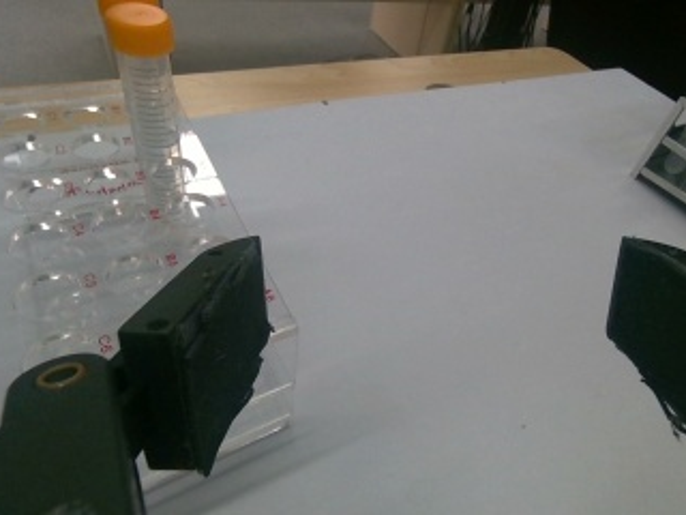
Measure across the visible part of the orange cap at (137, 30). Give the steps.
Real size ≈ 2.1 cm
Edges: (108, 30), (172, 30)
Size in pixels = 172 - 108 = 64 px
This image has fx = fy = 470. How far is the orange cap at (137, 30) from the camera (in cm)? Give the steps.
Depth = focal length · real size / size in pixels = 470 · 2.1 / 64 = 15.4 cm
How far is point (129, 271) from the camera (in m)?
0.15
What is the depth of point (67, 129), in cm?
19.2
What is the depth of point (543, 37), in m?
1.49
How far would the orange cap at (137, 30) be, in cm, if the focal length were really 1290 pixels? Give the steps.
Depth = focal length · real size / size in pixels = 1290 · 2.1 / 64 = 42.3 cm
